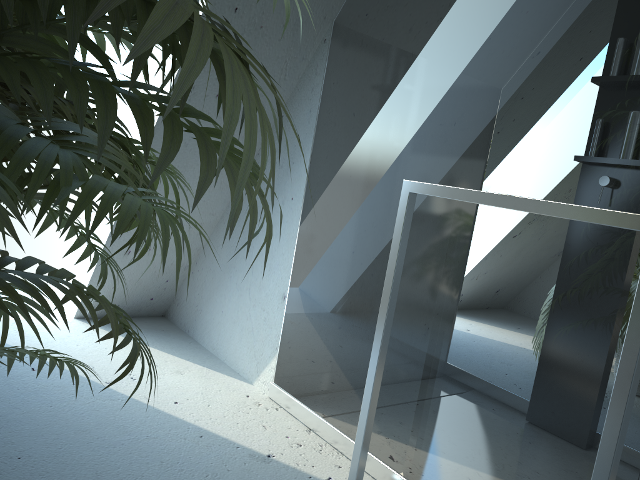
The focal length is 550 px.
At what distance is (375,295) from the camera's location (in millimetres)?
1659

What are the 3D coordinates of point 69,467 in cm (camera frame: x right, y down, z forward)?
(-64, 58, 141)

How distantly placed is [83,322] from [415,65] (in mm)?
1874

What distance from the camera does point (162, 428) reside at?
1.69 metres

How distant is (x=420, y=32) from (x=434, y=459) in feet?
3.85

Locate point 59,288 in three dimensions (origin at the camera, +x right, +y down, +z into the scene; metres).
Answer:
(-0.29, 0.05, 0.61)

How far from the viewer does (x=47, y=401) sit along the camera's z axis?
174 cm

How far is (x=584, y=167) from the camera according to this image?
1.19 metres

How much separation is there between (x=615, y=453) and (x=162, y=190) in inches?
69.1

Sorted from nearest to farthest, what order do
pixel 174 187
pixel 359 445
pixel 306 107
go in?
pixel 174 187
pixel 359 445
pixel 306 107

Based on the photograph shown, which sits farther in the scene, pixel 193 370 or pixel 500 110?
pixel 193 370

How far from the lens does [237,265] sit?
2.30 meters

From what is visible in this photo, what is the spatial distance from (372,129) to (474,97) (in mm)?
376

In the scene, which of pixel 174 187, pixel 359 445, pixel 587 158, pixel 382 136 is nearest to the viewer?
pixel 174 187

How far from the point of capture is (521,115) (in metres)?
1.31

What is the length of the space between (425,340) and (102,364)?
128 centimetres

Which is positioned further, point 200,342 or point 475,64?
point 200,342

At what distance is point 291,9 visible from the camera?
181 centimetres

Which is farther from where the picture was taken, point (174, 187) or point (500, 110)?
point (500, 110)

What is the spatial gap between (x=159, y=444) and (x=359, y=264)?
0.79 m

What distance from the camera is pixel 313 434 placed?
182cm

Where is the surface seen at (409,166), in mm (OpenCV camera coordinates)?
(256, -210, 1583)

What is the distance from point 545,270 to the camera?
1.24 m
